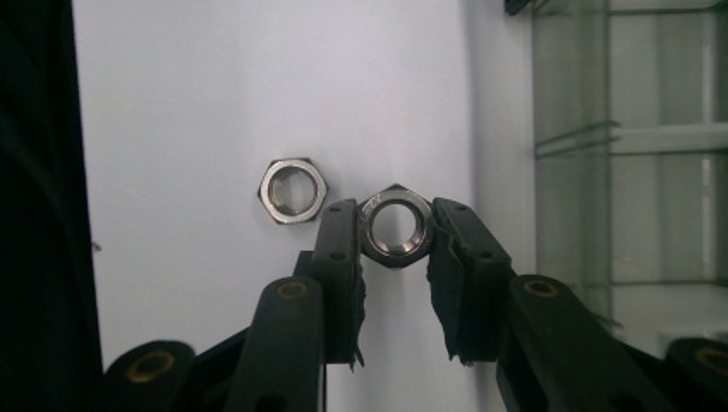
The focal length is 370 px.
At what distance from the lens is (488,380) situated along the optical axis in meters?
0.133

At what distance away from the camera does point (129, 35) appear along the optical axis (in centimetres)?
12.7

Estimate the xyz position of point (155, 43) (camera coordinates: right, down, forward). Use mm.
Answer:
(-71, -56, 127)

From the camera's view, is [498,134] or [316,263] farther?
[498,134]

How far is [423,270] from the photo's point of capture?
13.1 cm

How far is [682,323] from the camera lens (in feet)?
0.433

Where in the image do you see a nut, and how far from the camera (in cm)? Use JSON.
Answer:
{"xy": [395, 229], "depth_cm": 12.7}

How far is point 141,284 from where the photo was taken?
130 mm

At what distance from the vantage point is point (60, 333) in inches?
6.70

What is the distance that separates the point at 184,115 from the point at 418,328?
0.110m

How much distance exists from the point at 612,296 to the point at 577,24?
9.6 centimetres

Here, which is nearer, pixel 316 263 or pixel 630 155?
pixel 316 263

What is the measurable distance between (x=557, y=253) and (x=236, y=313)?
115mm

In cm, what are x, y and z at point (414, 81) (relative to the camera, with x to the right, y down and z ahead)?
(1.8, -4.3, 12.9)

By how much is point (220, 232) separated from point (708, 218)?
17.1 cm

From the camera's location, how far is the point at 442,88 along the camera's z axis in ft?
0.423

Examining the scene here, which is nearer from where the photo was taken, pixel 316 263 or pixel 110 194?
pixel 316 263

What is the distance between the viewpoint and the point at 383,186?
130 millimetres
